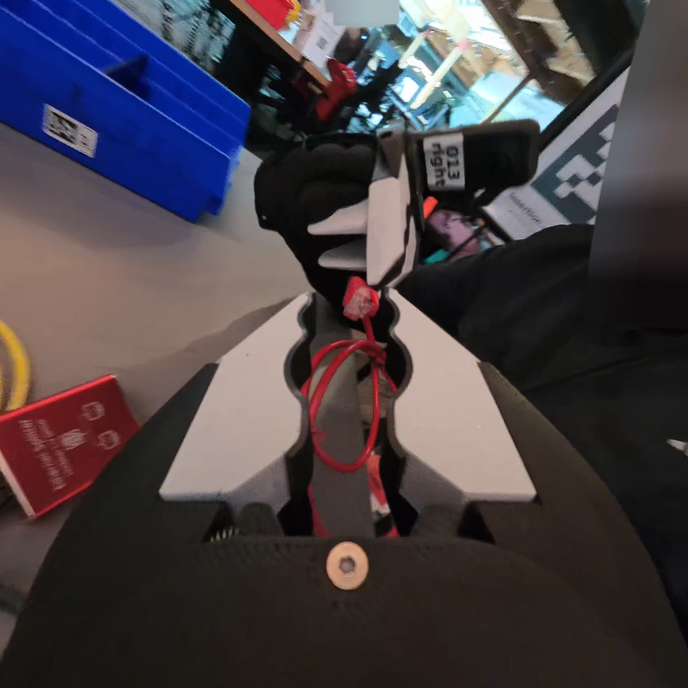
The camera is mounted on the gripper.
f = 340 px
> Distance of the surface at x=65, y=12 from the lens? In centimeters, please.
39.7 cm.
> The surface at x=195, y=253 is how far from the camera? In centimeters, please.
39.2 cm.
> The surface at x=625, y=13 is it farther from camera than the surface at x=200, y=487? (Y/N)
Y.
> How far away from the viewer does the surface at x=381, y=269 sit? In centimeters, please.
16.2 cm.
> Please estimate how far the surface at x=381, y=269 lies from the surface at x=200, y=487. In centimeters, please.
12.3 cm.
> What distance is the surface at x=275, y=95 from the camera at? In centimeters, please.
307.1 cm.
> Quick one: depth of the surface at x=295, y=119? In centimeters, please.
220.8 cm.
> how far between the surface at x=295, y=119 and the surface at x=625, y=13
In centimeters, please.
330.8 cm.
